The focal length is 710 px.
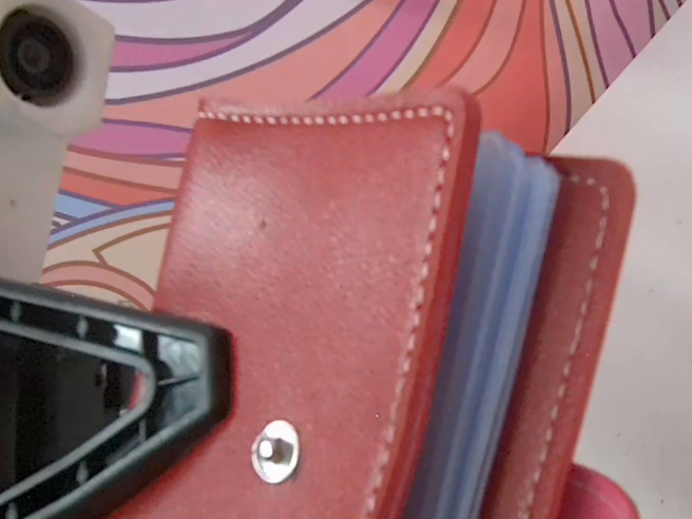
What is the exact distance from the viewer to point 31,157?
0.203 m

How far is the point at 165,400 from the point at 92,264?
452mm

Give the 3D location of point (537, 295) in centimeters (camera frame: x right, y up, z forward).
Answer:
(2.8, -0.5, 10.0)

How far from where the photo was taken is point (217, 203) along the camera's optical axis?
0.134m

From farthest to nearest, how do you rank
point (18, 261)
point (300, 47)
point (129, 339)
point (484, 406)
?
point (300, 47), point (18, 261), point (129, 339), point (484, 406)

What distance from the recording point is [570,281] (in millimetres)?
97

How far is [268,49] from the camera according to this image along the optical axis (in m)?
0.540

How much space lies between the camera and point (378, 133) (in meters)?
0.108

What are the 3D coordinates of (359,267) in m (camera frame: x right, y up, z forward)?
(0.002, -0.002, 0.105)

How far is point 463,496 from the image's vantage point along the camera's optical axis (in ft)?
0.308

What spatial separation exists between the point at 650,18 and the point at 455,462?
0.579 m

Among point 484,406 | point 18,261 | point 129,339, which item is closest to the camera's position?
point 484,406

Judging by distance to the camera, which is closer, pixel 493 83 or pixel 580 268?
pixel 580 268

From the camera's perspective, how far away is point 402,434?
0.092 metres

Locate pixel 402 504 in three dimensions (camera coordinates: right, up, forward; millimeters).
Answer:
(8, -31, 93)

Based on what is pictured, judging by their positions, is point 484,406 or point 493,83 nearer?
point 484,406

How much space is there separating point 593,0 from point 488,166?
532 millimetres

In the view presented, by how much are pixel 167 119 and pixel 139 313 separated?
16.75 inches

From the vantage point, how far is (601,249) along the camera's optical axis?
96mm

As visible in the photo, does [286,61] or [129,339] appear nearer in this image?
[129,339]

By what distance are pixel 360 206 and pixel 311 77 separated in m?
0.458

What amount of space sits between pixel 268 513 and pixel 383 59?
484 mm

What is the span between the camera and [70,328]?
143 millimetres
